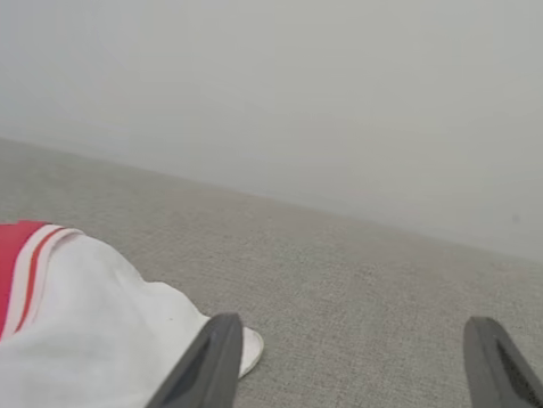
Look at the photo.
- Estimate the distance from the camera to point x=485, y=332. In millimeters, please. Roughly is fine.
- Its depth is about 94 mm.
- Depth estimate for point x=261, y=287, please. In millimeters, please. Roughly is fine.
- I'd estimate 336 mm.
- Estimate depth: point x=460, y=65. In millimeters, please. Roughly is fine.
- It's 589 mm away.
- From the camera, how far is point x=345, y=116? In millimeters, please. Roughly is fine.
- Approximately 659 mm.
